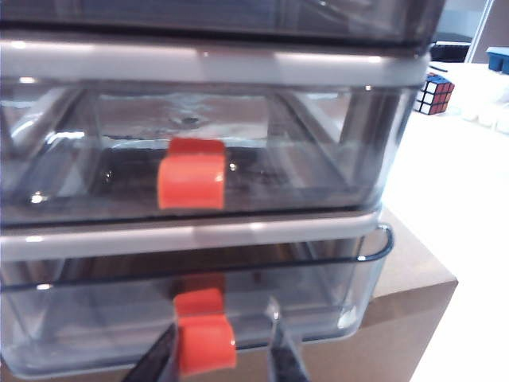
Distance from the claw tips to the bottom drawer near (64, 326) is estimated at 7 centimetres.
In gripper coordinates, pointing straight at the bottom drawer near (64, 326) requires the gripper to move down.
